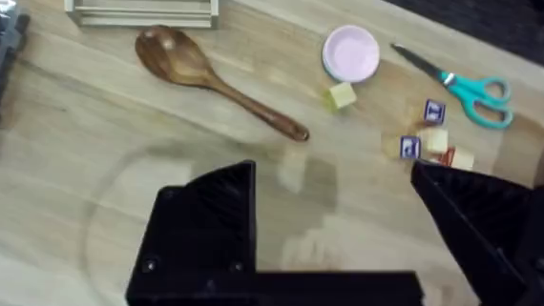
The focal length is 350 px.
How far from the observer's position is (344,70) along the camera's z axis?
49.9 centimetres

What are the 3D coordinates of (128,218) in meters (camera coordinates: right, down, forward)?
(-0.180, 0.083, 0.429)

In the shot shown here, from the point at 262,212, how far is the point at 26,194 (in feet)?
0.962

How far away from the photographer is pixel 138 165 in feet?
1.443

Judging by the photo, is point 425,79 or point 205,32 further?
point 425,79

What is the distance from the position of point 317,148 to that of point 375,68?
142 mm

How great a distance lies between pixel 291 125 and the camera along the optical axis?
18.31 inches

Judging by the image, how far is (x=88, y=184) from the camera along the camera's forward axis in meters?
0.425

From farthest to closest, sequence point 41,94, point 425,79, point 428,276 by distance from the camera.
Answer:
point 425,79
point 428,276
point 41,94

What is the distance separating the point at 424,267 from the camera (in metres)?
0.493

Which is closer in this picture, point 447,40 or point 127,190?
point 127,190

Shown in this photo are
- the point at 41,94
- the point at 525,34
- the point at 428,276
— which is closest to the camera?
the point at 41,94

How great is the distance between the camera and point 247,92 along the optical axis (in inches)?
18.84

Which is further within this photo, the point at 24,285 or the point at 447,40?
the point at 447,40

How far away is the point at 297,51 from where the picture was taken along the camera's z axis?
0.499 m

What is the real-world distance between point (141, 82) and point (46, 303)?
0.962 feet

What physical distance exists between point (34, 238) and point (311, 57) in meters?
0.429

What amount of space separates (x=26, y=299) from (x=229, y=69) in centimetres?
37.9

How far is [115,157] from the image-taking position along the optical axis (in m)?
0.436

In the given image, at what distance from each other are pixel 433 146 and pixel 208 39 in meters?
0.342

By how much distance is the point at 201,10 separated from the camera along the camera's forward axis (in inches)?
18.43

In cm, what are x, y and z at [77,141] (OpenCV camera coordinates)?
(-24.6, -1.5, 43.0)

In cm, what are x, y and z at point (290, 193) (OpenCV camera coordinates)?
(2.5, 5.4, 47.2)
